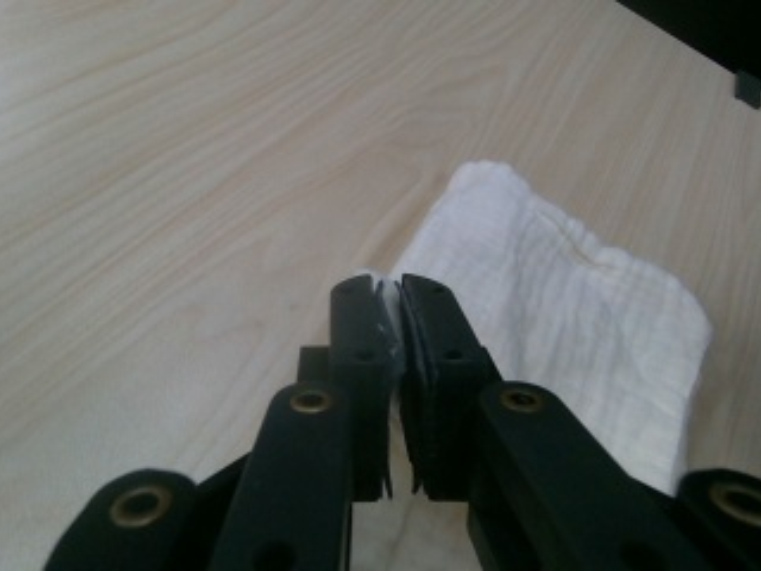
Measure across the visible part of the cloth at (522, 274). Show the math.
True span ≈ 12.6 cm
Edge pixels: (433, 205), (689, 404)
Apparent span = √((689 − 433)² + (404 − 205)²) = 324 px
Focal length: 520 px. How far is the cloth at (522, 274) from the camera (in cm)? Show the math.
Depth = focal length × true span ÷ apparent span = 520 × 12.6 ÷ 324 = 20.2 cm
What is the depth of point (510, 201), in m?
0.22
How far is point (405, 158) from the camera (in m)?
0.25
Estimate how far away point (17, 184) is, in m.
0.19
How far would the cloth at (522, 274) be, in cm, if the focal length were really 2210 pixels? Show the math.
Depth = focal length × true span ÷ apparent span = 2210 × 12.6 ÷ 324 = 85.9 cm
